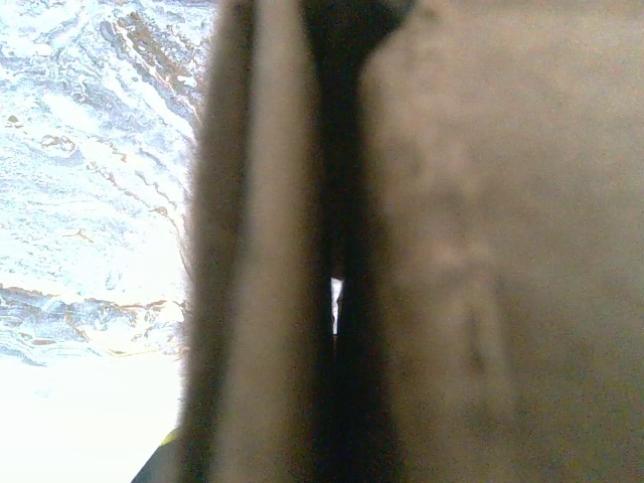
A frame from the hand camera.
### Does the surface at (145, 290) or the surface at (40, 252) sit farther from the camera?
The surface at (145, 290).

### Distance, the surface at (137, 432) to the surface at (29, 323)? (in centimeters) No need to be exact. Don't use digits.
Thirteen centimetres.

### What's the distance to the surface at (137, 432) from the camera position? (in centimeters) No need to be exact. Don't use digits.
Thirty-four centimetres.

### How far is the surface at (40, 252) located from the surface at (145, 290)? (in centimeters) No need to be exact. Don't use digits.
Eight centimetres.

